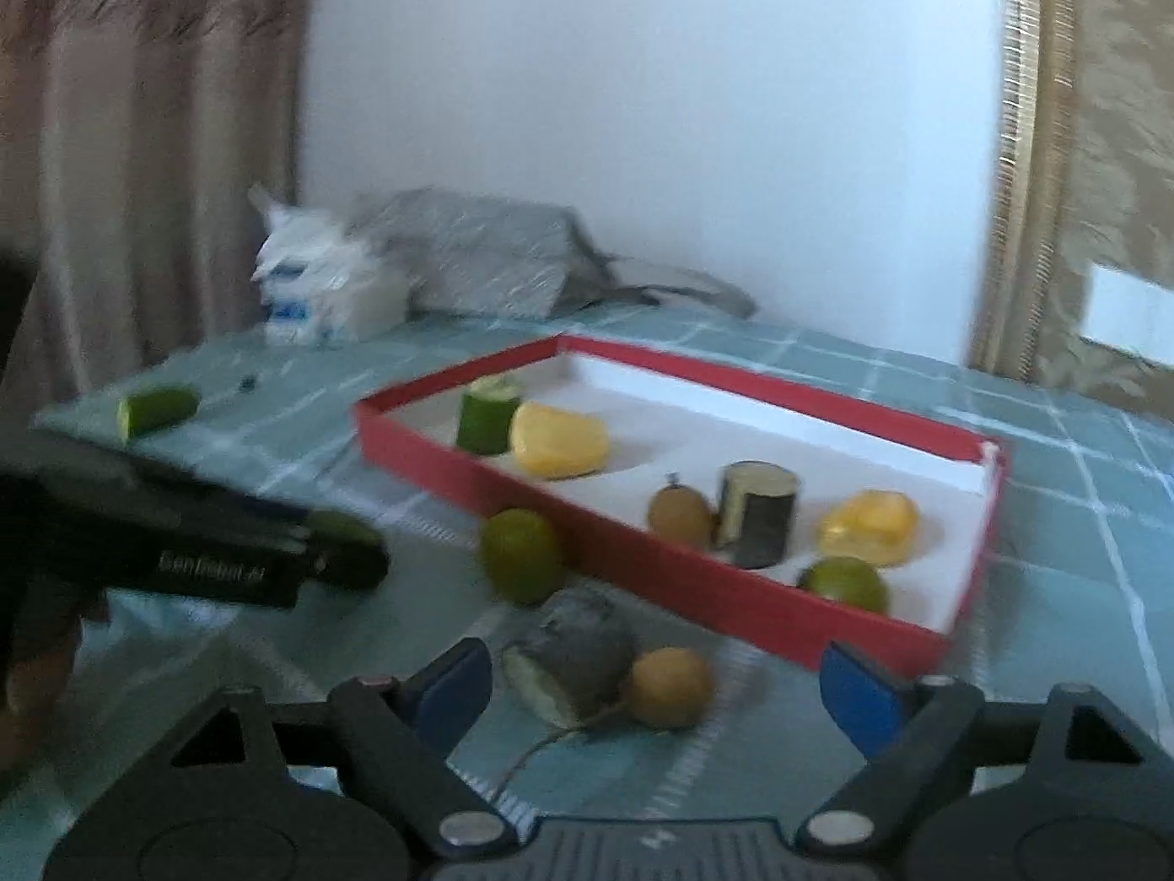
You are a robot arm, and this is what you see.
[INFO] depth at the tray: 41.1 centimeters
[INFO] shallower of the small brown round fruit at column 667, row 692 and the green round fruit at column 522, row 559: the small brown round fruit
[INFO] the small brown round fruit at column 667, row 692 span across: 2.7 centimeters
